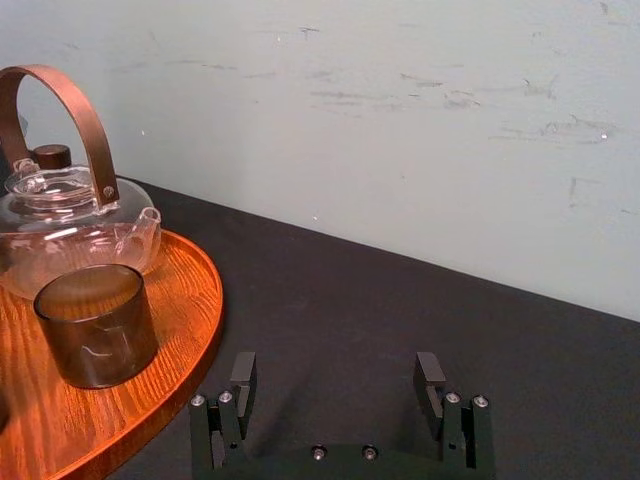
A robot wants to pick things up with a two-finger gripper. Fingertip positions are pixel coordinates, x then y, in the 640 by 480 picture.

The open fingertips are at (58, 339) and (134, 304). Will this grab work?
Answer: No

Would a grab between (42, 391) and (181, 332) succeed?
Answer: No

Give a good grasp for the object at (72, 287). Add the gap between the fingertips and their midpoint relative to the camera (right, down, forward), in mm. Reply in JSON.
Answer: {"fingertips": [[27, 347], [164, 304]], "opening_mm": 86, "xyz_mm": [-152, 54, 270]}

